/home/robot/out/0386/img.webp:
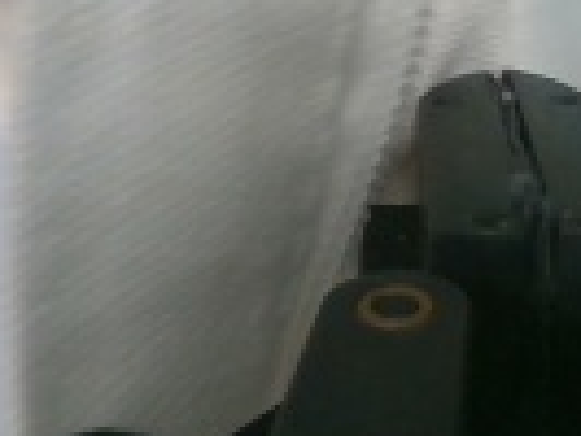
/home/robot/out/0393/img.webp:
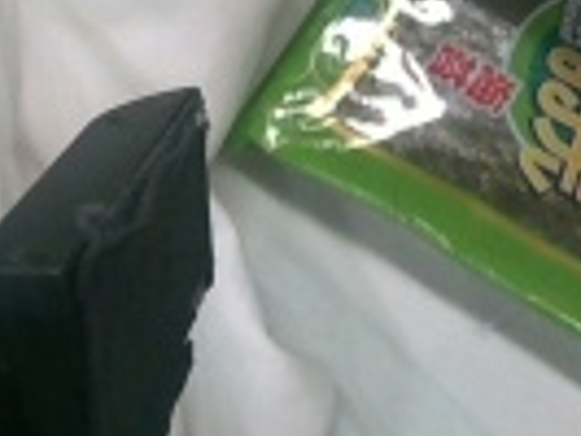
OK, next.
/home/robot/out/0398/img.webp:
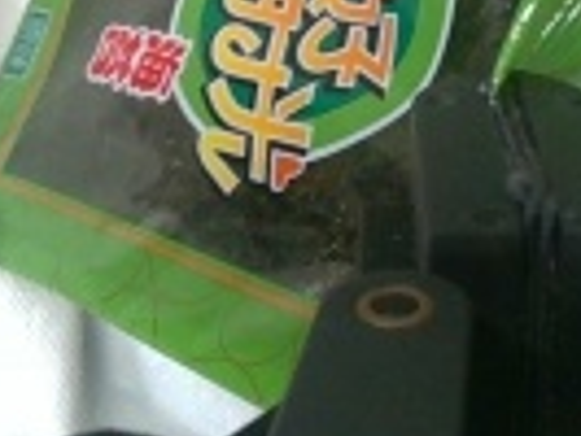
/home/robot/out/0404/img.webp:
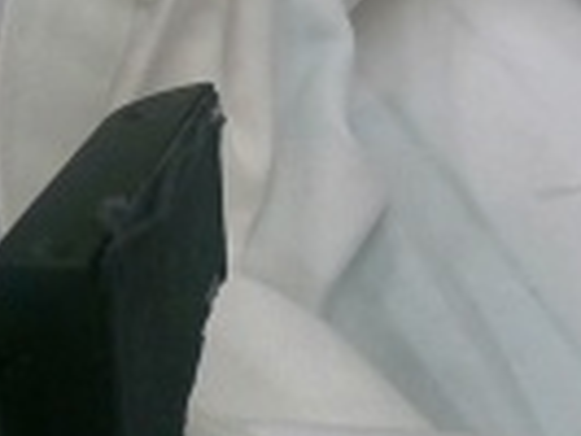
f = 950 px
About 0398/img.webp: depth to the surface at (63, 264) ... 150 mm
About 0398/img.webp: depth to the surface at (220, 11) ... 135 mm
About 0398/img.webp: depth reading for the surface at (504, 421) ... 80 mm
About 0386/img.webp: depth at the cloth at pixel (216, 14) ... 99 mm
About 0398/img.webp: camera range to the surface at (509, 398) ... 79 mm
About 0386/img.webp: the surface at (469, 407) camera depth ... 66 mm
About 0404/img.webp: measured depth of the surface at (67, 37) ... 178 mm
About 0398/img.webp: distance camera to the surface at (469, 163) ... 85 mm
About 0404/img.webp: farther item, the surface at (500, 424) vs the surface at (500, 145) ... The surface at (500, 145)
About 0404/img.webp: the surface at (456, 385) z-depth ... 199 mm
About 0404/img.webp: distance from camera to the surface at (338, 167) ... 210 mm
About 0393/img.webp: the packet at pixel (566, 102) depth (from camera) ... 200 mm
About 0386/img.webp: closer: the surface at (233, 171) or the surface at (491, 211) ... The surface at (491, 211)
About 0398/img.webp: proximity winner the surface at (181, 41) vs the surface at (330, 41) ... The surface at (330, 41)
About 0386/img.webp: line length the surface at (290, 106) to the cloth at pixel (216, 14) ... 13 mm
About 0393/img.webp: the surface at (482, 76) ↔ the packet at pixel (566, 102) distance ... 19 mm
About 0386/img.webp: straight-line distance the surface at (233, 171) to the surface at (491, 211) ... 33 mm
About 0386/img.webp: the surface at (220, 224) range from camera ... 106 mm
